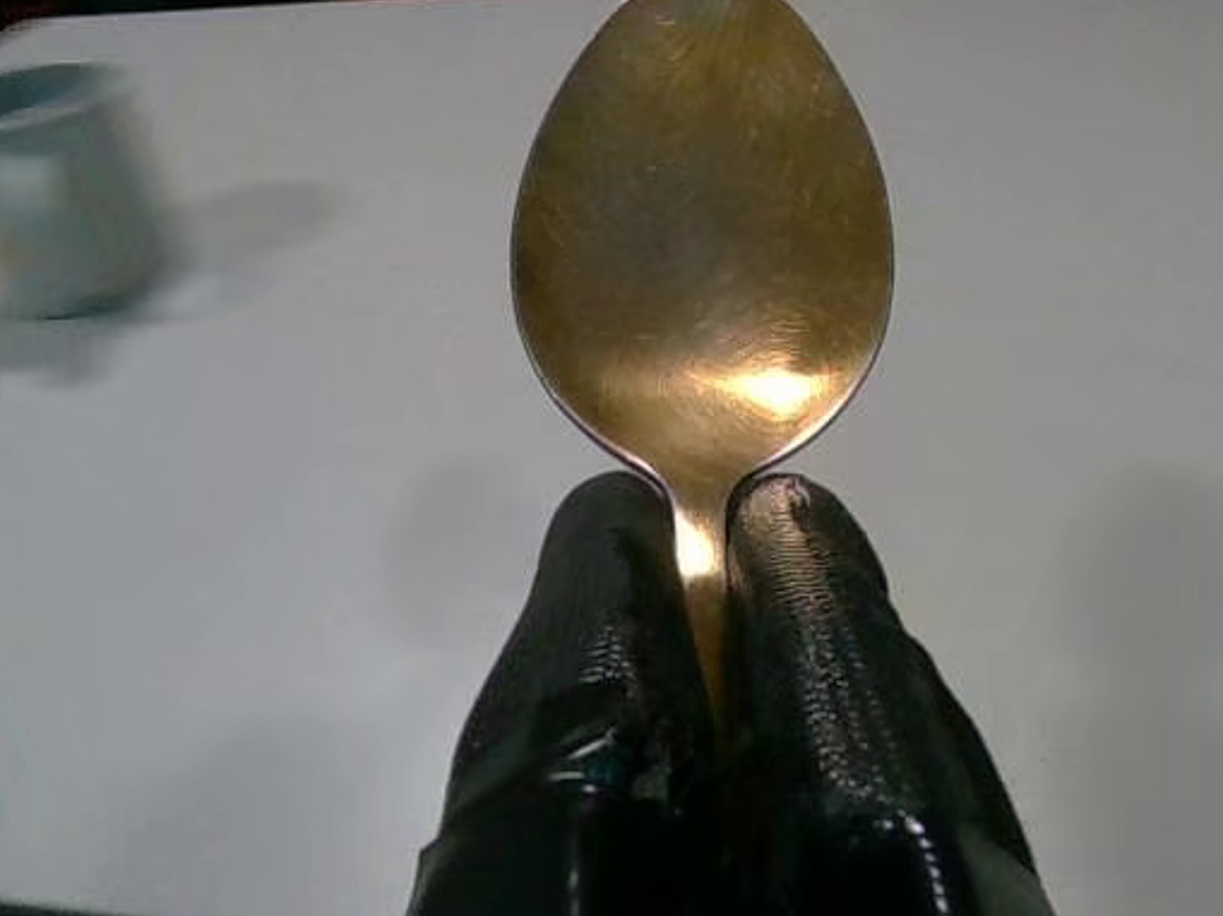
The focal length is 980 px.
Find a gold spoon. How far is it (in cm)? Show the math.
Location: (702, 265)
Edges: (552, 394), (888, 197)
Size in the image = √((888 − 552)² + (394 − 197)²) = 389 px
Real size ≈ 4.6 cm
Distance from the camera = focal length × real size ÷ size in the image = 980 × 4.6 ÷ 389 = 11.6 cm
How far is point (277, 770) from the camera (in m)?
0.213
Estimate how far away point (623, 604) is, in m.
0.072
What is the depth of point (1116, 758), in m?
0.197
